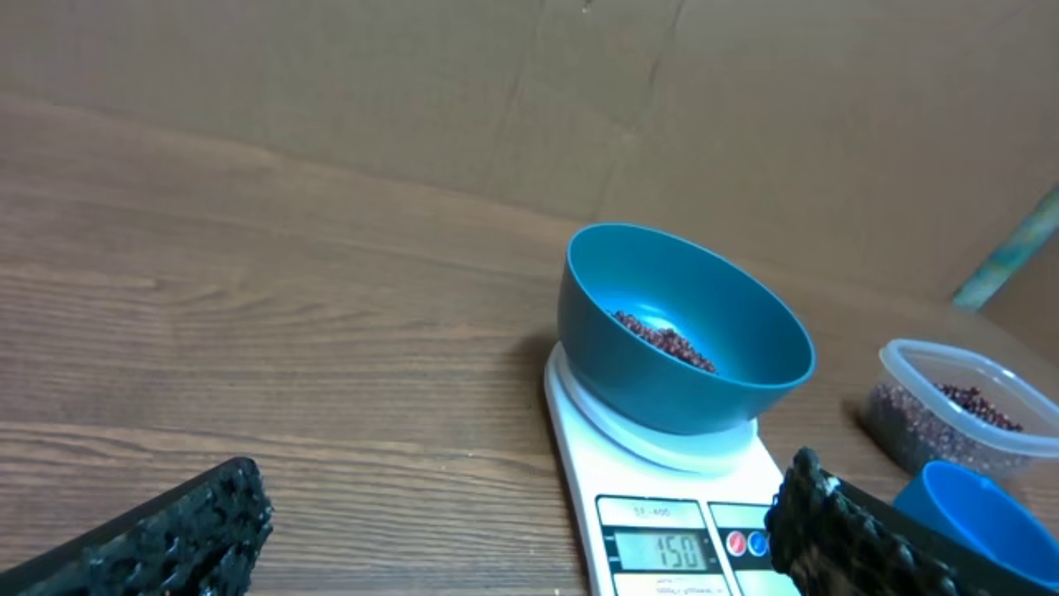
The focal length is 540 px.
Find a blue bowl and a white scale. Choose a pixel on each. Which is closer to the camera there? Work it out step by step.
Blue bowl: pixel (641, 273), depth ≈ 41.8 cm
White scale: pixel (670, 494), depth ≈ 31.0 cm
Comparison: 31.0 < 41.8
Closer: white scale
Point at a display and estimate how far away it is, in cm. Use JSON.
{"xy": [652, 552], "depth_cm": 27.8}
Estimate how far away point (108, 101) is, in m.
0.510
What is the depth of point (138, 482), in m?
0.239
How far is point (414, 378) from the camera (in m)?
0.350
